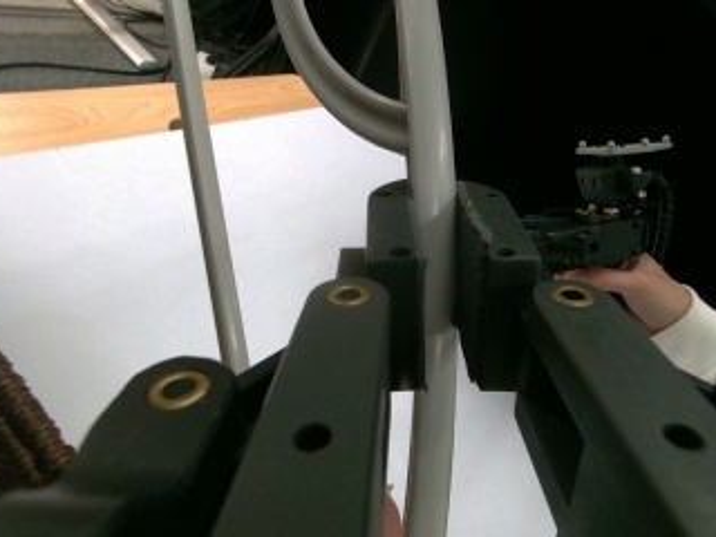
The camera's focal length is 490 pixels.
Query: What's the range from the camera to point column 271, row 88? Use cm. Reply in plain English.
Result: The estimated depth of point column 271, row 88 from the camera is 67.6 centimeters.
Query: Point column 556, row 432 from point column 271, row 88, distance? Use cm. Reply in plain English.
Result: The Euclidean distance from point column 556, row 432 to point column 271, row 88 measures 67.7 centimeters.
Query: Identify whichever of point column 184, row 464 and point column 556, row 432 lies farther from the camera. Reply in plain English.
Result: Between point column 184, row 464 and point column 556, row 432, the one lying at greater depth is point column 556, row 432.
Query: depth check: point column 354, row 119 vs point column 488, row 439, which is farther
Reply in plain English.
Result: Checking point column 354, row 119 against point column 488, row 439, the farther from the camera turns out to be point column 488, row 439.
Query: I'd like the distance from the camera to point column 7, row 448. Use cm. Reply in plain English.
Result: The distance from the camera to point column 7, row 448 is 21.5 centimeters.
Query: Distance, point column 488, row 439 to point column 184, row 464? Use cm. Reply in plain English.
Result: Between point column 488, row 439 and point column 184, row 464, the distance is 39.1 centimeters.
Query: Depth to point column 177, row 265, please. Use cm. Reply in plain English.
Result: The photo places point column 177, row 265 at a depth of 39.0 centimeters.
Query: So how far is point column 177, row 265 from point column 354, row 119? Use cm. Reply in plain English.
Result: Between point column 177, row 265 and point column 354, row 119, the distance is 29.8 centimeters.
